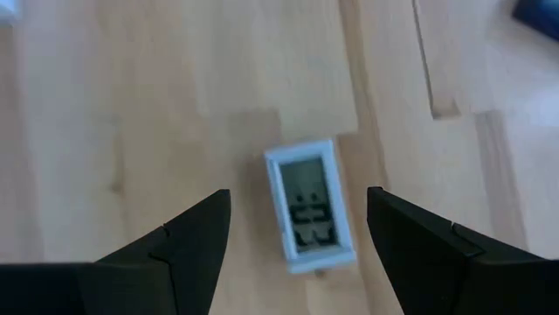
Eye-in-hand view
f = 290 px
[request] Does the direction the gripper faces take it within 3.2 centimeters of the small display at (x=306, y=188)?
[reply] Yes
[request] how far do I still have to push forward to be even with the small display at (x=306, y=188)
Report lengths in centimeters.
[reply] 4.0 centimeters
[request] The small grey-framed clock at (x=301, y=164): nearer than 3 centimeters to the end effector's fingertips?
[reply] No
